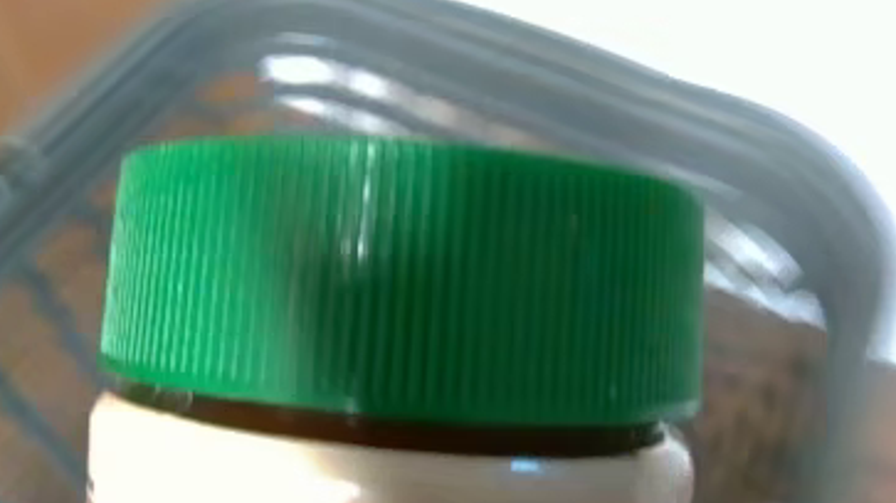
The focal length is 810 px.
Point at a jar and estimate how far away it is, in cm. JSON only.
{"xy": [393, 472], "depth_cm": 6.3}
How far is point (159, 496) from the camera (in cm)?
6.9
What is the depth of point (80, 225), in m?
0.321
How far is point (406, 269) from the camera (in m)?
0.064
